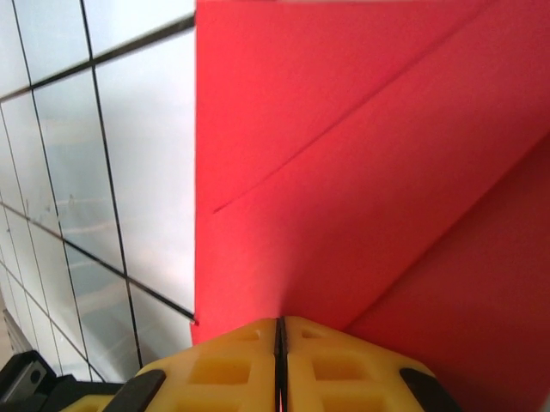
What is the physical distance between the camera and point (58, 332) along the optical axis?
31.3 centimetres

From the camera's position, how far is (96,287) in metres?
0.205

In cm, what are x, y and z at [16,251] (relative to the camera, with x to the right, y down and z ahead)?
(-28.6, 4.7, 37.2)

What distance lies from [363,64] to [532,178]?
3.4 cm

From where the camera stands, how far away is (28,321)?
420 mm

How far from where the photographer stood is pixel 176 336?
0.144m

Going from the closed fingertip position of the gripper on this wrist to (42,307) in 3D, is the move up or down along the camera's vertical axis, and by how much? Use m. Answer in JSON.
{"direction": "down", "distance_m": 0.064}

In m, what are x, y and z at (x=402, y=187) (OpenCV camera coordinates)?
(0.024, -0.004, 0.064)

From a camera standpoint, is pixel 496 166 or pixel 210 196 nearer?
pixel 496 166

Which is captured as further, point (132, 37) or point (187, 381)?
point (132, 37)

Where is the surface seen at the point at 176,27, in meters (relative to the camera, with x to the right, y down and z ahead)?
(-0.029, -0.054, 0.100)

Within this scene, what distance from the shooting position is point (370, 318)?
2.96 inches

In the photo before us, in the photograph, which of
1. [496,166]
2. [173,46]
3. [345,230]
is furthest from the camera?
[173,46]

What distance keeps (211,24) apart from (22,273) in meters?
0.407

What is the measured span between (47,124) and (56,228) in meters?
0.077

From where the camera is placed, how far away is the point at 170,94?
0.360 ft

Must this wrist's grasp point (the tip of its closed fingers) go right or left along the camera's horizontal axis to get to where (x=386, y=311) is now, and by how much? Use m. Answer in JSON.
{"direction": "right", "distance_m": 0.022}

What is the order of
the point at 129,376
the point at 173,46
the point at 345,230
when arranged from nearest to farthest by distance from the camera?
1. the point at 345,230
2. the point at 173,46
3. the point at 129,376

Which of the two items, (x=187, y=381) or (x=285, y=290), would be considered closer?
(x=187, y=381)

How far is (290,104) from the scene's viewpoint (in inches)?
3.04

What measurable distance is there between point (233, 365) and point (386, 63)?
66mm

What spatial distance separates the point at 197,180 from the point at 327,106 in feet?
0.175

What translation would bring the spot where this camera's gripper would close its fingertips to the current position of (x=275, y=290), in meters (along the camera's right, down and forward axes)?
(-0.002, -0.012, 0.001)

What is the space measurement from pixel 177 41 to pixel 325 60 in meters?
0.055

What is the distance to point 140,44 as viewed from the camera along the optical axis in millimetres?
116

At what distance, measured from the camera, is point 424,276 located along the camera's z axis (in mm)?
65

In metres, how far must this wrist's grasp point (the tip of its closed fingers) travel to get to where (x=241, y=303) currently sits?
0.019
